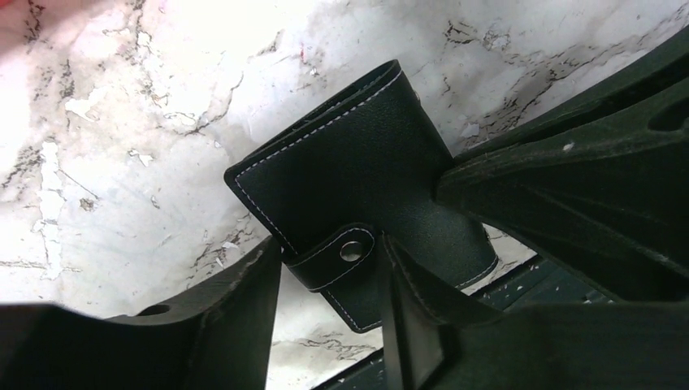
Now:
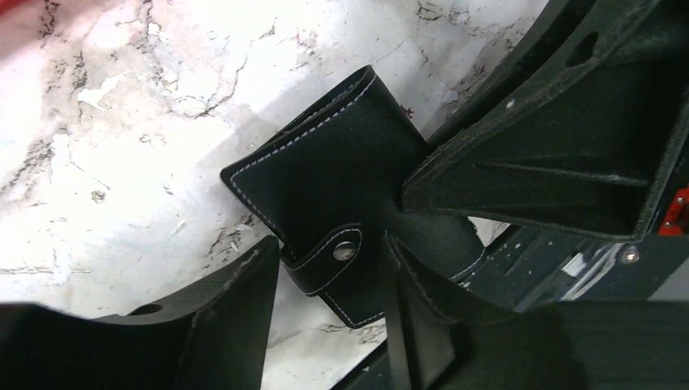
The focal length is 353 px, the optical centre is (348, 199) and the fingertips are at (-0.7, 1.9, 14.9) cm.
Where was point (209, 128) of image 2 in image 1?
[199, 147]
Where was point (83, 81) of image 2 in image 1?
[70, 91]
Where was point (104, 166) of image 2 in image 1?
[92, 176]
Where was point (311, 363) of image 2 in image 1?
[287, 370]
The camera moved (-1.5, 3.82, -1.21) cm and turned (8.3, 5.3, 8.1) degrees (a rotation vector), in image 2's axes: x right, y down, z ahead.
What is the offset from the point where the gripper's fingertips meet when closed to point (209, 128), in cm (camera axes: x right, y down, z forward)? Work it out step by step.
In image 1: (199, 147)
Lens distortion: small
Corrected for the turn = (199, 147) rotated by (-8.3, -5.3, -8.1) degrees = (158, 222)
Parallax in y = 222 − 128 = 94 px
Pixels from centre = 222 − 199 = 23 px
Depth = (focal length × move down − pixels from centre × move ahead) ÷ parallax = (353 × 3.82 − 23 × (-1.21)) ÷ 94 = (1348.46 − (-27.83)) ÷ 94 = 1376.29 ÷ 94 = 14.6 cm
Right of the camera = (x − centre x) × depth ÷ focal length = (209 − 348) × 14.6 ÷ 353 = -5.7 cm
Down from the camera = (y − centre y) × depth ÷ focal length = (128 − 199) × 14.6 ÷ 353 = -2.9 cm
Offset = (right, down, depth) − fingertips = (-5.7, -2.9, 14.6) − (-0.7, 1.9, 14.9) = (-5.0, -4.8, -0.3) cm
Between the fingers? no
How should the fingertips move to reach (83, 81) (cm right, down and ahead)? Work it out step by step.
In image 1: (70, 91)
Lens distortion: small
Corrected for the turn = (70, 91) rotated by (-8.3, -5.3, -8.1) degrees = (11, 182)
Parallax in y = 182 − 81 = 101 px
Pixels from centre = 182 − 199 = -17 px
Depth = (focal length × move down − pixels from centre × move ahead) ÷ parallax = (353 × 3.82 − (-17) × (-1.21)) ÷ 101 = (1348.46 − 20.57) ÷ 101 = 1327.89 ÷ 101 = 13.1 cm
Right of the camera = (x − centre x) × depth ÷ focal length = (83 − 348) × 13.1 ÷ 353 = -9.8 cm
Down from the camera = (y − centre y) × depth ÷ focal length = (81 − 199) × 13.1 ÷ 353 = -4.4 cm
Offset = (right, down, depth) − fingertips = (-9.8, -4.4, 13.1) − (-0.7, 1.9, 14.9) = (-9.1, -6.3, -1.8) cm
Between the fingers? no
